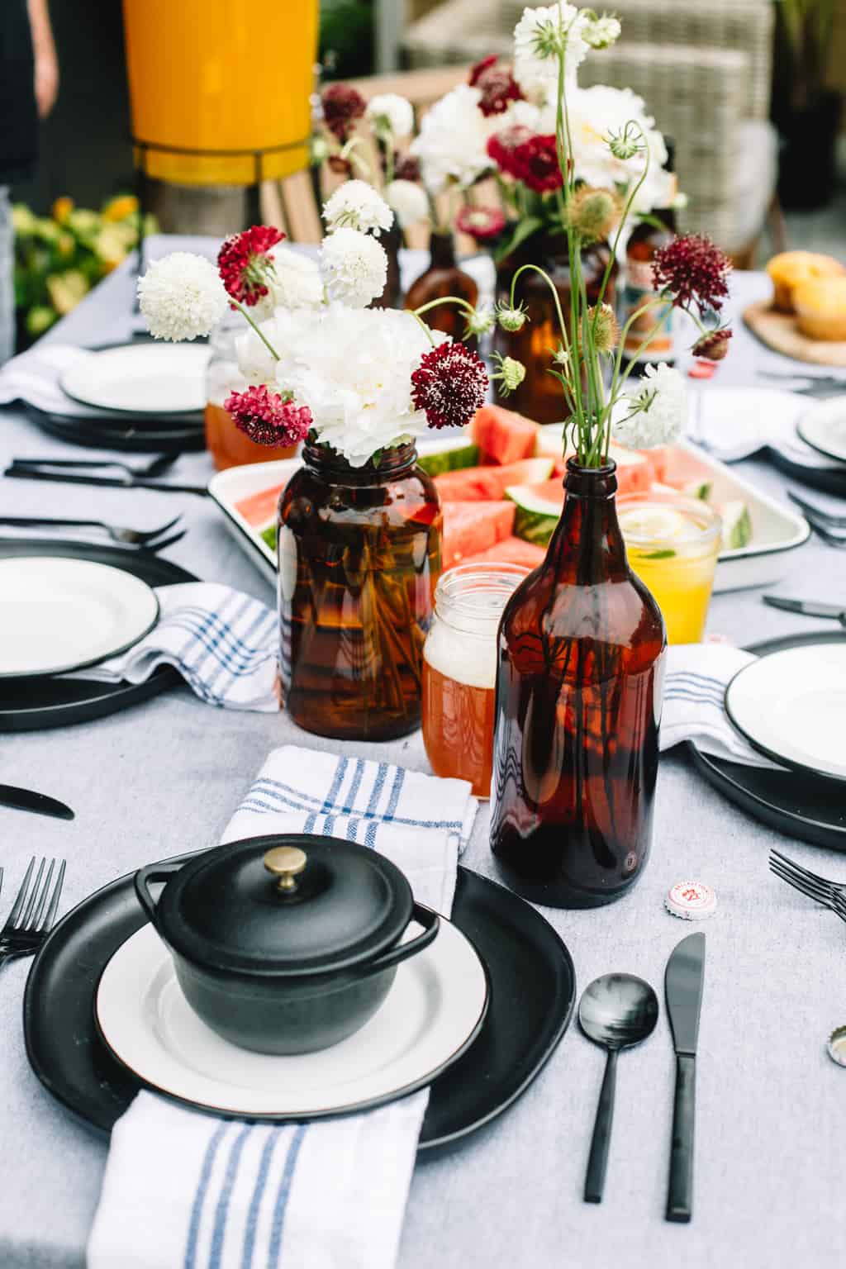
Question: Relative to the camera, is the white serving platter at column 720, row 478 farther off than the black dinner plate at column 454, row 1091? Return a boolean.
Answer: True

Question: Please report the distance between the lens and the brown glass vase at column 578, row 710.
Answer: ~123.4 cm

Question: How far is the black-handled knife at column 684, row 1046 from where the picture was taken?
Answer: ~115.3 cm

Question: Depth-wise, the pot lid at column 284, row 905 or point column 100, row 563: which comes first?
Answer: The pot lid at column 284, row 905

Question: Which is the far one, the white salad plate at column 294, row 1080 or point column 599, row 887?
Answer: Point column 599, row 887

